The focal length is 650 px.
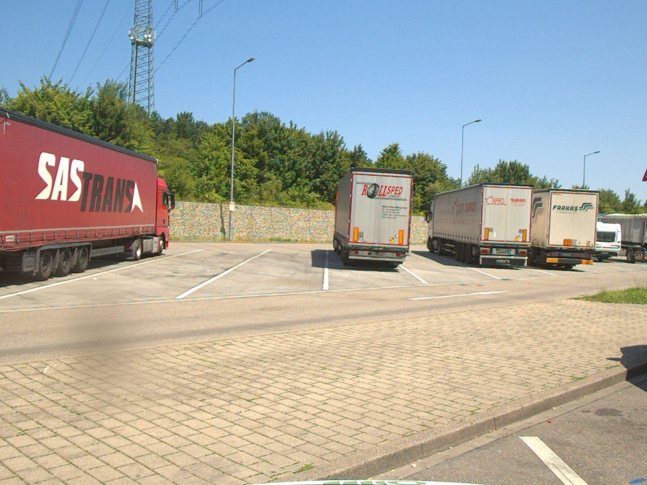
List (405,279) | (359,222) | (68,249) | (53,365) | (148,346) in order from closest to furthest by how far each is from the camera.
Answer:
(53,365) → (148,346) → (68,249) → (405,279) → (359,222)

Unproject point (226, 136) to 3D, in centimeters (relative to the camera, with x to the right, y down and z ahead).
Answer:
(-793, -822, 5343)

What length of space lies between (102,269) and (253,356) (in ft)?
51.9

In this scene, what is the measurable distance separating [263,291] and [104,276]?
5.38 meters

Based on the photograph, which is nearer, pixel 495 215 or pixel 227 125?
pixel 495 215

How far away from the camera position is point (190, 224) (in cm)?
4648

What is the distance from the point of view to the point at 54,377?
621cm

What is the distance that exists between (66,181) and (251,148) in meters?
37.2

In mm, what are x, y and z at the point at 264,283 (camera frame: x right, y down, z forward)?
(-1788, 1180, 19968)

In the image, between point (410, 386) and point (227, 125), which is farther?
point (227, 125)

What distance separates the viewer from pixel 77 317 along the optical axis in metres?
11.7

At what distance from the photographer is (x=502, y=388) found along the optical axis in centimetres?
634

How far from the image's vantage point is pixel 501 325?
10.5 m

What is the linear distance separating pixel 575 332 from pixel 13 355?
7.85 meters

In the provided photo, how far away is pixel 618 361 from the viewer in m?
7.83

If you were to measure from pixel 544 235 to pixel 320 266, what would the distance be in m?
13.0

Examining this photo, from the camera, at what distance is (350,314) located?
40.6 feet

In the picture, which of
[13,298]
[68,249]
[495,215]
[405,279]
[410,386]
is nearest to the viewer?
[410,386]

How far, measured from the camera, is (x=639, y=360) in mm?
7845

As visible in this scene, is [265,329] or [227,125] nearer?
[265,329]

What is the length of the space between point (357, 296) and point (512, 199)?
1764 cm

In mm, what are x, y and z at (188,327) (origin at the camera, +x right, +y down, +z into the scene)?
(-2147, 1288, 10444)

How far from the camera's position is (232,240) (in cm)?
4775
